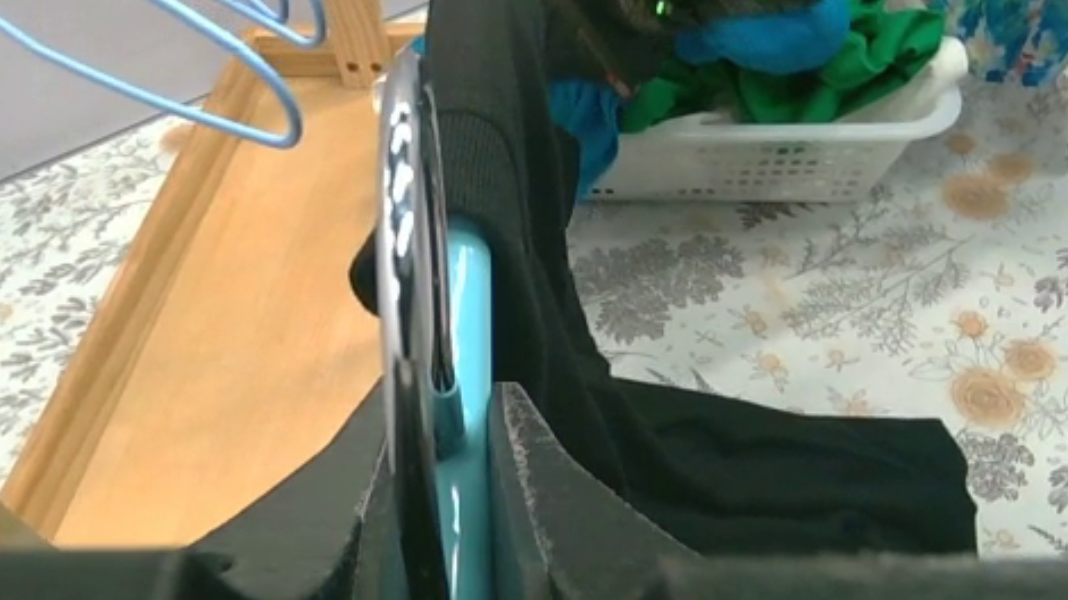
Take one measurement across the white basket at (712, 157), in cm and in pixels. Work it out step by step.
Physical size ≈ 22.2 cm
Opposite edges: (630, 199), (959, 101)
Apparent size = √((959 - 630)² + (199 - 101)²) = 343 px
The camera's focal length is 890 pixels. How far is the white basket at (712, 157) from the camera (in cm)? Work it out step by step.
Distance from the camera = focal length × physical size / apparent size = 890 × 22.2 / 343 = 57.6 cm
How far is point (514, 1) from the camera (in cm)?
23.1
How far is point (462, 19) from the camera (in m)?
0.207
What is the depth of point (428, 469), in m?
0.100
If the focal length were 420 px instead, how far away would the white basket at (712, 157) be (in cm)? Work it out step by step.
Distance from the camera = focal length × physical size / apparent size = 420 × 22.2 / 343 = 27.2 cm
